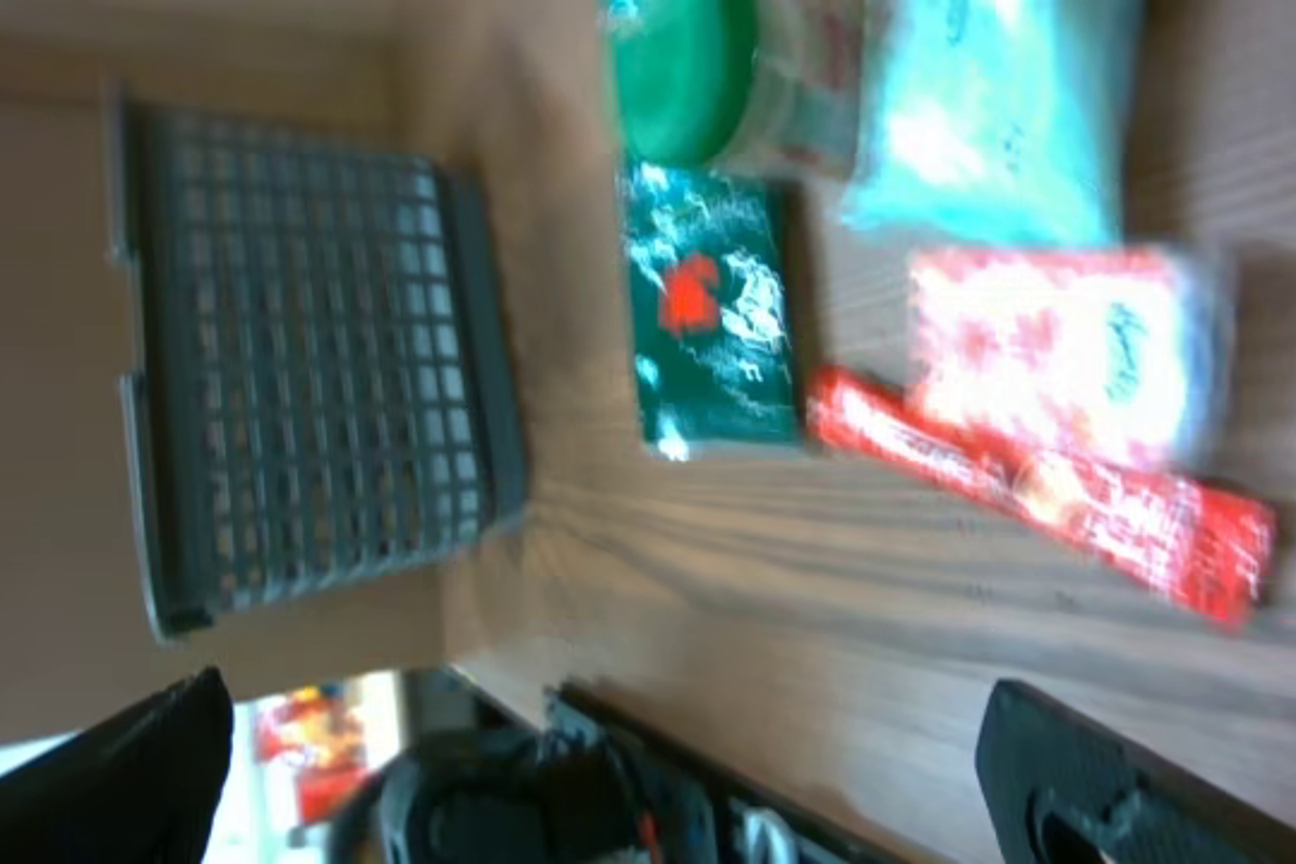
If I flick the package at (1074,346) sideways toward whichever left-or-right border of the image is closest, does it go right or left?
right

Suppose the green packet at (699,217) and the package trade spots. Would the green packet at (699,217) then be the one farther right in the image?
yes

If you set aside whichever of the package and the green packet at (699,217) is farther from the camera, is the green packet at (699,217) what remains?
no

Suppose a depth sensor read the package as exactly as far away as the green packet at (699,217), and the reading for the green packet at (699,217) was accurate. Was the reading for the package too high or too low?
too high

